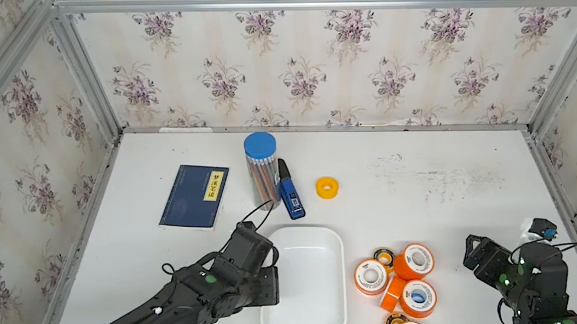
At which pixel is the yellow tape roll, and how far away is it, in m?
(327, 188), 1.100 m
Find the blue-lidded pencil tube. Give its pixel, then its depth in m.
(261, 147), 0.936 m
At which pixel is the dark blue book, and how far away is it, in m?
(197, 191), 1.087 m
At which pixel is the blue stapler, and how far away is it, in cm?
(293, 202), 103.0 cm
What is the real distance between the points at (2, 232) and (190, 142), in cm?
52.6
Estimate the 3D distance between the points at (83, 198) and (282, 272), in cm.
56.1
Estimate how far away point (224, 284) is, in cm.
61.5
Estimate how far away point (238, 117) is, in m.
1.241
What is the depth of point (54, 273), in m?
0.991
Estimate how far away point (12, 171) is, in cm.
86.5
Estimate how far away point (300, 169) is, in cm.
114.3
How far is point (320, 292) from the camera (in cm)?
93.2
